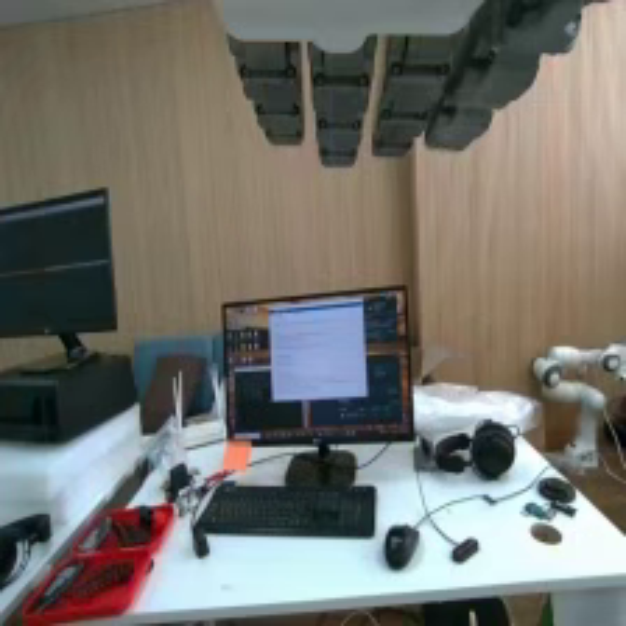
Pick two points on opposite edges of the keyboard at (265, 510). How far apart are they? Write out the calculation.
Actual size ~ 42.8 cm
Endpoints: (205, 509), (373, 513)
Size in pixels = sqrt((373 - 205)**2 + (513 - 509)**2) = 168 px
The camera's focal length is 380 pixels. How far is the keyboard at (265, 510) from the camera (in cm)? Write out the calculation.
Depth = focal length * actual size / size in pixels = 380 * 42.8 / 168 = 96.8 cm
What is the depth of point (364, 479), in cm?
105.0
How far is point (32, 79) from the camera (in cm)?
236.1
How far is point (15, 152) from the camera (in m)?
2.378
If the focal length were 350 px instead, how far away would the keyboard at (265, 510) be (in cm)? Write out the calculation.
Depth = focal length * actual size / size in pixels = 350 * 42.8 / 168 = 89.2 cm
